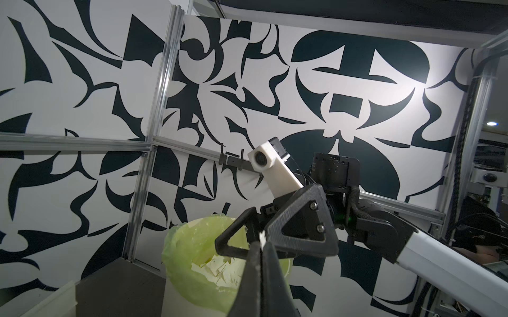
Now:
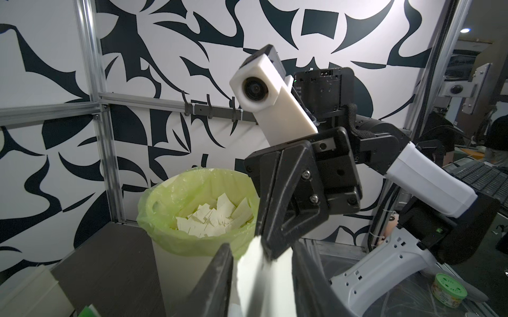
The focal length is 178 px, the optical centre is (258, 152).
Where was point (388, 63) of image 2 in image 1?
[412, 144]
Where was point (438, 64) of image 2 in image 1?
[464, 151]
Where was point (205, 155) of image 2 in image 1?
[228, 204]
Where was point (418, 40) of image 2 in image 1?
[440, 128]
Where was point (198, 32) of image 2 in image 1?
[243, 100]
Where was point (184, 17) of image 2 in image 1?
[235, 89]
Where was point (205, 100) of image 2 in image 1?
[238, 153]
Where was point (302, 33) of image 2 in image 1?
[330, 111]
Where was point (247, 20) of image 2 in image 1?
[284, 97]
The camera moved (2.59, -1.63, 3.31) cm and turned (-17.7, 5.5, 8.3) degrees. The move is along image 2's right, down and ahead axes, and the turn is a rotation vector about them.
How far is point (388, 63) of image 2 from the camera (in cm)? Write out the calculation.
Same point in image 1: (412, 144)
Lens distortion: small, but non-square pixels can throw off triangulation
Depth by eye ≈ 51.2 cm
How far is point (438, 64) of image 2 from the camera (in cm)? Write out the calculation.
Same point in image 1: (464, 151)
Lens distortion: small, but non-square pixels can throw off triangulation
Depth by eye ≈ 47.8 cm
